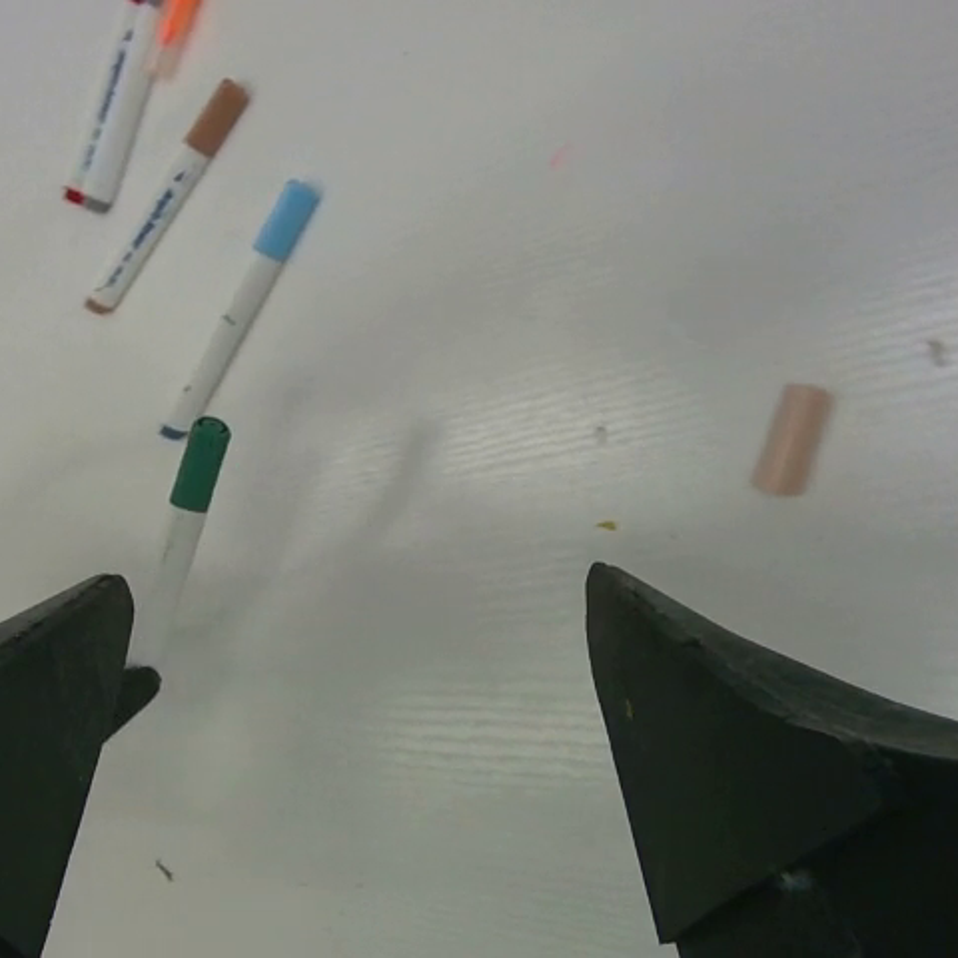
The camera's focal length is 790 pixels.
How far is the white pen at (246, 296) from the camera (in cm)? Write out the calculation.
Real size: about 12.3 cm
Edges: (170, 437), (307, 185)
Size in pixels = sqrt((307 - 170)^2 + (437 - 185)^2) = 287 px
Depth = focal length * real size / size in pixels = 790 * 12.3 / 287 = 33.9 cm
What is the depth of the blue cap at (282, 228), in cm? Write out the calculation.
Real size: about 3.1 cm
Edges: (267, 257), (307, 185)
Size in pixels = sqrt((307 - 267)^2 + (257 - 185)^2) = 82 px
Depth = focal length * real size / size in pixels = 790 * 3.1 / 82 = 29.9 cm
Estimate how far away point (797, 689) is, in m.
0.086
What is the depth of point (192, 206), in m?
0.342
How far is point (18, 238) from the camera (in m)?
0.409
